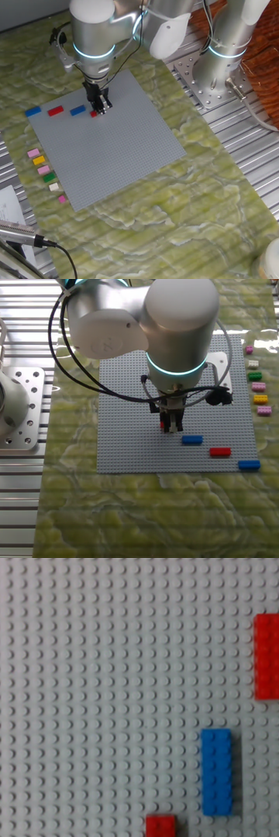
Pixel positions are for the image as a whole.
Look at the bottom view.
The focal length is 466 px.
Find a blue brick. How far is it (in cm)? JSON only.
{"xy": [218, 771], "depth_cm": 25.5}
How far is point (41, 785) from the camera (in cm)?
26.0
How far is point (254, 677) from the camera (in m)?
0.266
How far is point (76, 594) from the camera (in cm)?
26.2
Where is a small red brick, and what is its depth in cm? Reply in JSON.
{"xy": [159, 836], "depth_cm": 25.4}
